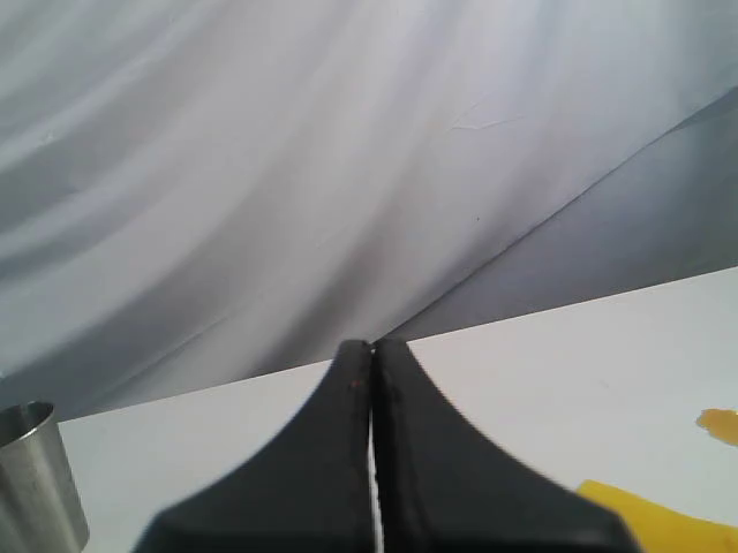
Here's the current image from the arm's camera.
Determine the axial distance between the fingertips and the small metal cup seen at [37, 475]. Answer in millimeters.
159
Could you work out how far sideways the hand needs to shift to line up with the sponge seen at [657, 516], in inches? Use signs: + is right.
+5.5
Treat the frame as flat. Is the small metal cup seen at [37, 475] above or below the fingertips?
below
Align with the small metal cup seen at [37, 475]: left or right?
left
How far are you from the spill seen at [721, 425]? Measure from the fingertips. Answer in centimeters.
31.0
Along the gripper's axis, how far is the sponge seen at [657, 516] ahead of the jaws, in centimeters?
11.5
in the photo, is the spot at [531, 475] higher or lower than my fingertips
lower
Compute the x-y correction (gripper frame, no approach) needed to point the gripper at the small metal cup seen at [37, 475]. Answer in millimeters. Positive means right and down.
-189, +162
